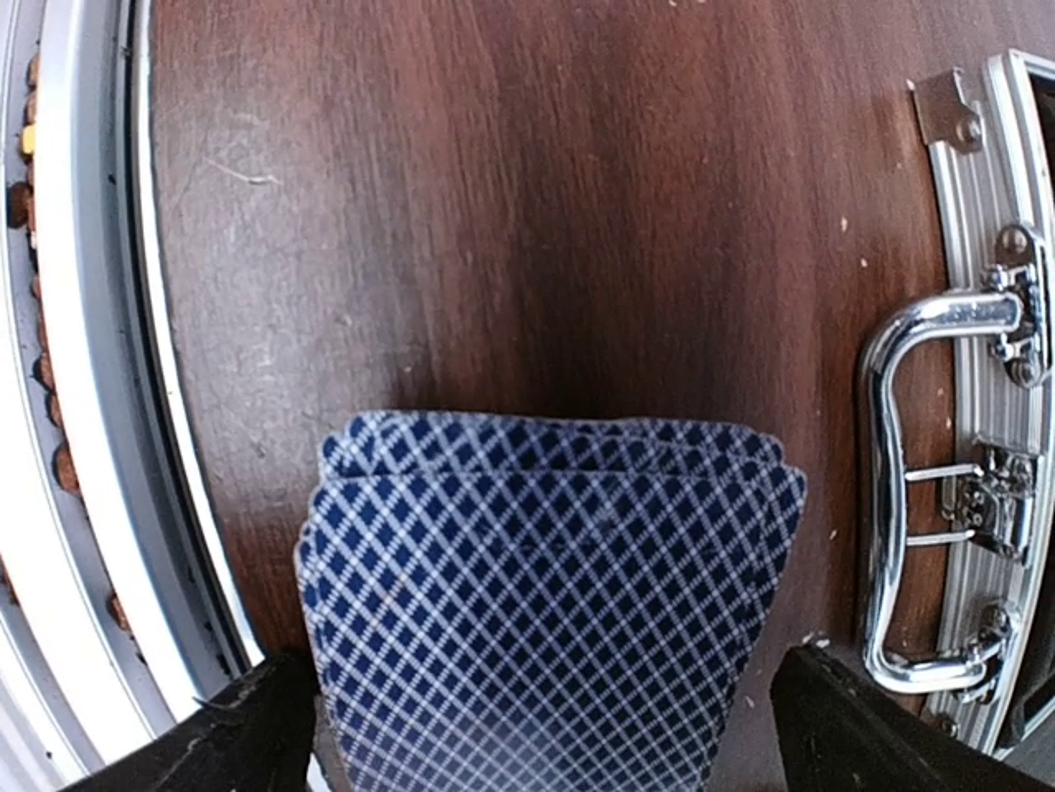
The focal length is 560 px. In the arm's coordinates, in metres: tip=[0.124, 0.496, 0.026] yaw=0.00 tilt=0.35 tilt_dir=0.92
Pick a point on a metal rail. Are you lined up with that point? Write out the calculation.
Metal rail: pixel (101, 413)
Where the gripper would land: (544, 693)
Offset right in the picture ≈ -0.078 m
Offset up in the picture ≈ 0.053 m
Picture right, in the arm's axes = (cos(yaw), sin(yaw)) = (cos(0.00), sin(0.00)) = (1.000, 0.000)
Picture up, in the arm's axes = (-sin(yaw), cos(yaw)) = (0.000, 1.000)
Move = offset right × picture right + offset up × picture up = -0.078 × (1.000, 0.000) + 0.053 × (0.000, 1.000) = (-0.078, 0.053) m
Goal = tip + move = (0.124, 0.496) + (-0.078, 0.053) = (0.046, 0.549) m
Length of the move = √((-0.078)² + 0.053²) = 0.094 m
Lined up (within 0.02 m)? 0.094 ≥ 0.02, so no
